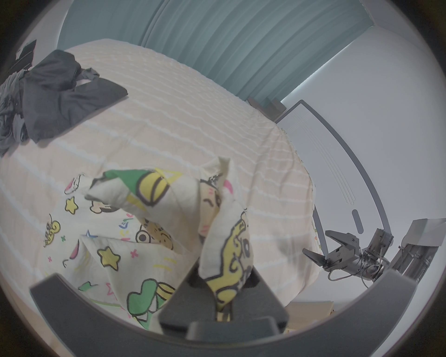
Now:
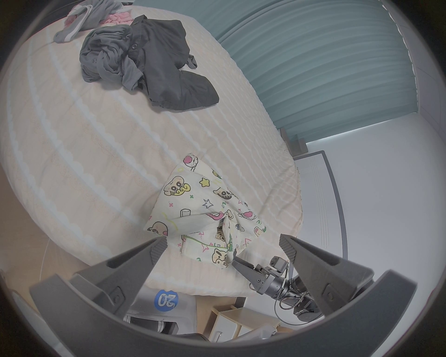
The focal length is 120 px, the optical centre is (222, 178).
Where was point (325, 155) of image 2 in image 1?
[306, 103]
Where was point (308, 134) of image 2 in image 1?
[278, 92]
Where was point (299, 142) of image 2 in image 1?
[272, 103]
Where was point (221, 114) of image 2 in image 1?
[138, 103]
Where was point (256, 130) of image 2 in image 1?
[206, 105]
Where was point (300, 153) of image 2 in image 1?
[279, 113]
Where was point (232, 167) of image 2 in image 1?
[166, 160]
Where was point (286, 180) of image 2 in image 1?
[273, 146]
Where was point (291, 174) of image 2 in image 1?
[277, 138]
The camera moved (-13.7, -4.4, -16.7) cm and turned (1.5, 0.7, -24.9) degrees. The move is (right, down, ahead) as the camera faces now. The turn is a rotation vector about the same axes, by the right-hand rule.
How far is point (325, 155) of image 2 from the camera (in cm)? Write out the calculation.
In image 1: (306, 103)
Lens distortion: too large to triangulate
Depth: about 117.7 cm
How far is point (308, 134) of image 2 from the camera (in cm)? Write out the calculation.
In image 1: (278, 92)
Lens distortion: too large to triangulate
Depth: about 145.4 cm
